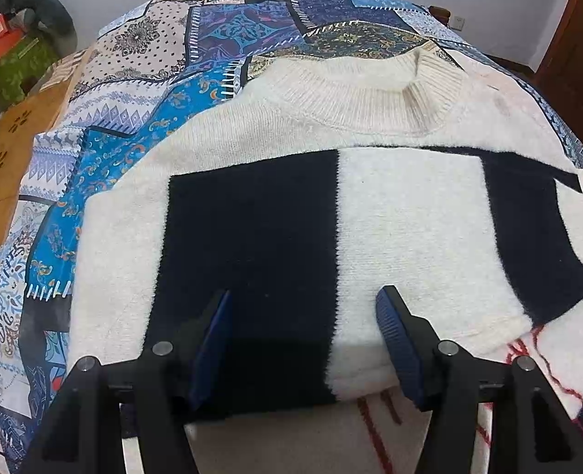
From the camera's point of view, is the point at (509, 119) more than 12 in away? No
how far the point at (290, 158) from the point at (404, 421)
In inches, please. 5.7 in
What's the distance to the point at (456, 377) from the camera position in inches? 2.4 in
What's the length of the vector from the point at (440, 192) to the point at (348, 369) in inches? 4.2 in
